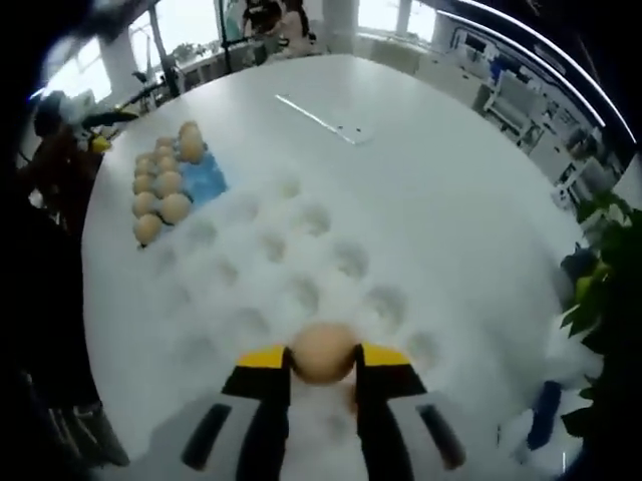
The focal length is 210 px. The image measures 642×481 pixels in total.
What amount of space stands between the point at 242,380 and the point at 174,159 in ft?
1.004

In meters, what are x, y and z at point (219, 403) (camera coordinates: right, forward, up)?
(-0.036, 0.051, -0.054)

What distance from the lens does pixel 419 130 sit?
35.1cm

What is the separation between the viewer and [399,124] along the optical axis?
35.6 cm

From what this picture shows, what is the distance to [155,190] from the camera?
0.214 meters

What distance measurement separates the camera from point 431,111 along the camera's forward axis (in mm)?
412

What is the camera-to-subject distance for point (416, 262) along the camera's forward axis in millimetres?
201

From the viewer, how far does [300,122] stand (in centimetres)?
34.5

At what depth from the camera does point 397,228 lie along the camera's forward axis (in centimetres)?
23.7

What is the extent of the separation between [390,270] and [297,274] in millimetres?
85

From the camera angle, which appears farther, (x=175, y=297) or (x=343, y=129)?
(x=343, y=129)

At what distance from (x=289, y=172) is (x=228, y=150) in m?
0.159

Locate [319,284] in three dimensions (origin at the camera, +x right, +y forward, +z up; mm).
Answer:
(-3, 171, -31)

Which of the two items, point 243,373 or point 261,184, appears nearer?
point 243,373

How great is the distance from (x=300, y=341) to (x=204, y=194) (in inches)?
8.22

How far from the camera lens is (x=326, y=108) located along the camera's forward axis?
37.6 cm

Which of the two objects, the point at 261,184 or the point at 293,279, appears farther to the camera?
the point at 261,184
